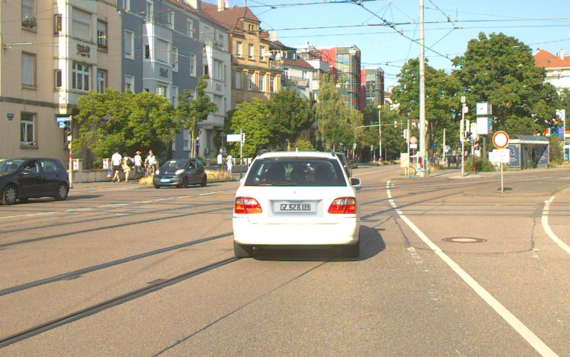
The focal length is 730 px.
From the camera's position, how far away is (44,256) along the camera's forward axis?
36.6 feet

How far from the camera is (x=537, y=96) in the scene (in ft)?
251

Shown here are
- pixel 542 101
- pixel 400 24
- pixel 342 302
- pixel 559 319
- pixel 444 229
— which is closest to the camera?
pixel 559 319

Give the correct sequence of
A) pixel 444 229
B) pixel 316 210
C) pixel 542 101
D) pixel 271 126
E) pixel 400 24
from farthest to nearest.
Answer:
pixel 542 101 → pixel 271 126 → pixel 400 24 → pixel 444 229 → pixel 316 210

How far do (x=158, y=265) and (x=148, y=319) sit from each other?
11.0ft

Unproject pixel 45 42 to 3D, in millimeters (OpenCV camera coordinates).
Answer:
(-14811, -8047, 45978)

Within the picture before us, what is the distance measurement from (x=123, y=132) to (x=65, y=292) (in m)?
39.7

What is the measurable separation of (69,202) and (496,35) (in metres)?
59.6

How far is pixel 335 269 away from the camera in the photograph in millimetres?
9508

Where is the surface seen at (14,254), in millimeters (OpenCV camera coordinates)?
(-4083, 1088, 11413)

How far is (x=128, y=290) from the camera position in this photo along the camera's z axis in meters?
8.23

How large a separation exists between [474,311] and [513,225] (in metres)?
8.21

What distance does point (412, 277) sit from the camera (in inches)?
349

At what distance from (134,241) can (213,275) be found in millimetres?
4092

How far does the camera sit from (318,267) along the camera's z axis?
387 inches

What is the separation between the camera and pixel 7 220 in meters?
17.7

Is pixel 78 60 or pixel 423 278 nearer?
pixel 423 278

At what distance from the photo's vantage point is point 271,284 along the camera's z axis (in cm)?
851

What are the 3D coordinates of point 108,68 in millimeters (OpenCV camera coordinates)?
(-12752, -7537, 53543)

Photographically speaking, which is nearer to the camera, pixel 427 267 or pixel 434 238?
pixel 427 267

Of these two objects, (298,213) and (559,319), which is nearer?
(559,319)

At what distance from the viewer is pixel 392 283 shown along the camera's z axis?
8543 mm

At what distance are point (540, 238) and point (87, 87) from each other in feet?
139
